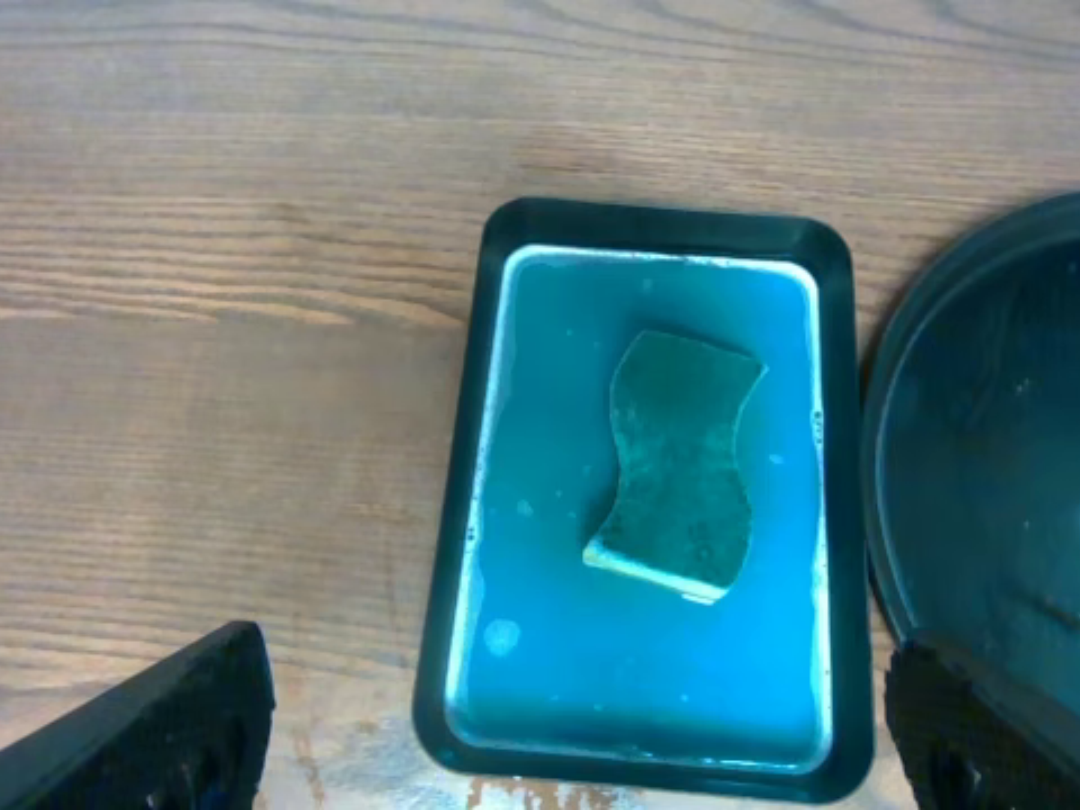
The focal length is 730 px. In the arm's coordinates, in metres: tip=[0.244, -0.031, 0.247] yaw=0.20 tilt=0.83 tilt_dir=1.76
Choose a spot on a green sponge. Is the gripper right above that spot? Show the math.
Green sponge: pixel (673, 536)
Going straight down, the gripper lands at: (567, 683)
Offset right in the image ≈ 0.046 m
Offset up in the image ≈ 0.061 m
Image right, in the arm's axes = (cos(yaw), sin(yaw)) = (cos(0.20), sin(0.20)) = (0.980, 0.199)
Image up, in the arm's axes = (-sin(yaw), cos(yaw)) = (-0.199, 0.980)
Move = offset right × image right + offset up × image up = 0.046 × (0.980, 0.199) + 0.061 × (-0.199, 0.980) = (0.033, 0.069) m
New position = tip + move = (0.244, -0.031) + (0.033, 0.069) = (0.277, 0.038) m
Length of the move = √(0.033² + 0.069²) = 0.076 m
Lined up (within 0.02 m)? 0.076 ≥ 0.02, so no
